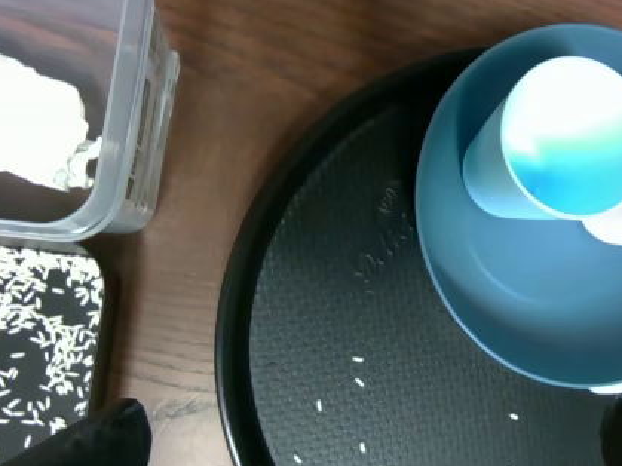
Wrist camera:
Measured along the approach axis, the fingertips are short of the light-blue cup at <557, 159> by 19.1cm.
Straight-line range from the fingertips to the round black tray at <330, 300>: 19.0cm.
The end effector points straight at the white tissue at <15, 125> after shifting 17.7cm to the left and 2.5cm up.
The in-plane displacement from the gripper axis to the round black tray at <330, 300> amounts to 2.7cm to the left and 7.8cm down.
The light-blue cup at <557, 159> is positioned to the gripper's right.
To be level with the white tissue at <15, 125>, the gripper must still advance 16.6cm.
